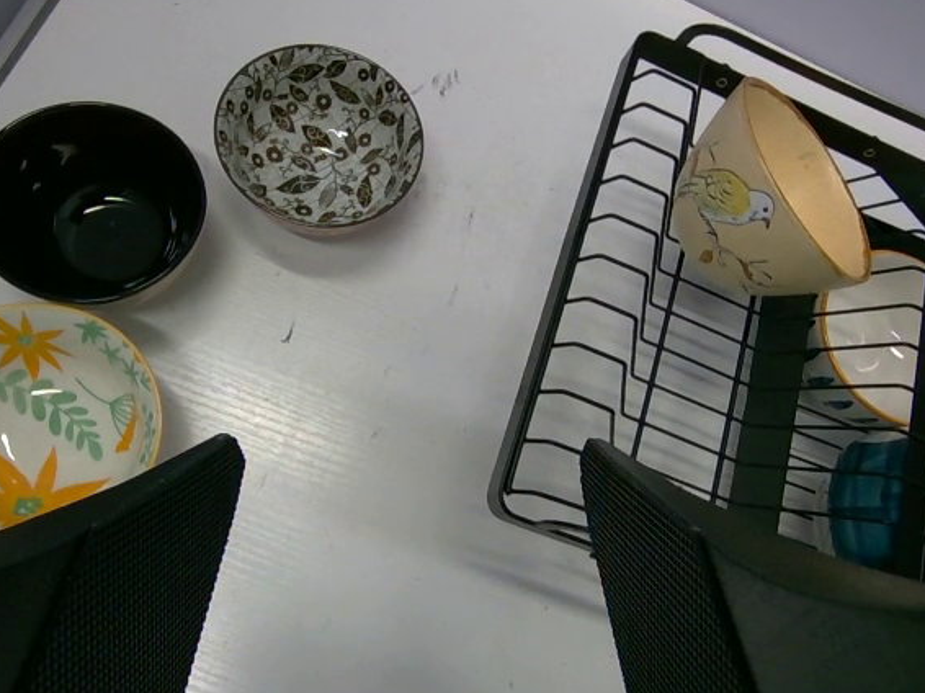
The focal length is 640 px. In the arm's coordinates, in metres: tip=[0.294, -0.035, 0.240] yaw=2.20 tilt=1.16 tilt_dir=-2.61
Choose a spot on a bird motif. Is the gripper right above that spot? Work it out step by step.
Bird motif: pixel (724, 198)
Where the gripper would land: (334, 507)
Error right in the picture ≈ 0.162 m
Error up in the picture ≈ 0.137 m
Picture right, in the arm's axes = (cos(yaw), sin(yaw)) = (cos(2.20), sin(2.20)) = (-0.589, 0.808)
Picture up, in the arm's axes = (-sin(yaw), cos(yaw)) = (-0.808, -0.589)
Move = error right · picture right + error up · picture up = 0.162 · (-0.589, 0.808) + 0.137 · (-0.808, -0.589) = (-0.206, 0.050) m
Goal = tip + move = (0.294, -0.035) + (-0.206, 0.050) = (0.088, 0.015) m
Length of the move = √((-0.206)² + 0.050²) = 0.212 m
Lined up (within 0.02 m)? 0.212 ≥ 0.02, so no
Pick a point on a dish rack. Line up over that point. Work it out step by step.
Dish rack: pixel (667, 368)
Where the gripper would land: (334, 507)
Error right in the picture ≈ 0.219 m
Error up in the picture ≈ 0.097 m
Picture right, in the arm's axes = (cos(yaw), sin(yaw)) = (cos(2.20), sin(2.20)) = (-0.589, 0.808)
Picture up, in the arm's axes = (-sin(yaw), cos(yaw)) = (-0.808, -0.589)
Move = error right · picture right + error up · picture up = 0.219 · (-0.589, 0.808) + 0.097 · (-0.808, -0.589) = (-0.207, 0.120) m
Goal = tip + move = (0.294, -0.035) + (-0.207, 0.120) = (0.087, 0.085) m
Length of the move = √((-0.207)² + 0.120²) = 0.239 m
Lined up before the move (within 0.02 m)? 0.239 ≥ 0.02, so no
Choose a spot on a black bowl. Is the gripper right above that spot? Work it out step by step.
Black bowl: pixel (85, 198)
Where the gripper would land: (334, 507)
Error right in the picture ≈ -0.151 m
Error up in the picture ≈ 0.167 m
Picture right, in the arm's axes = (cos(yaw), sin(yaw)) = (cos(2.20), sin(2.20)) = (-0.589, 0.808)
Picture up, in the arm's axes = (-sin(yaw), cos(yaw)) = (-0.808, -0.589)
Move = error right · picture right + error up · picture up = -0.151 · (-0.589, 0.808) + 0.167 · (-0.808, -0.589) = (-0.046, -0.220) m
Goal = tip + move = (0.294, -0.035) + (-0.046, -0.220) = (0.248, -0.255) m
Length of the move = √((-0.046)² + (-0.220)²) = 0.225 m
Lined up (within 0.02 m)? 0.225 ≥ 0.02, so no
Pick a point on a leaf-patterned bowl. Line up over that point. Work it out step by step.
Leaf-patterned bowl: pixel (317, 131)
Where the gripper would land: (334, 507)
Error right in the picture ≈ -0.024 m
Error up in the picture ≈ 0.234 m
Picture right, in the arm's axes = (cos(yaw), sin(yaw)) = (cos(2.20), sin(2.20)) = (-0.589, 0.808)
Picture up, in the arm's axes = (-sin(yaw), cos(yaw)) = (-0.808, -0.589)
Move = error right · picture right + error up · picture up = -0.024 · (-0.589, 0.808) + 0.234 · (-0.808, -0.589) = (-0.175, -0.157) m
Goal = tip + move = (0.294, -0.035) + (-0.175, -0.157) = (0.119, -0.192) m
Length of the move = √((-0.175)² + (-0.157)²) = 0.235 m
Lined up before the move (within 0.02 m)? 0.235 ≥ 0.02, so no
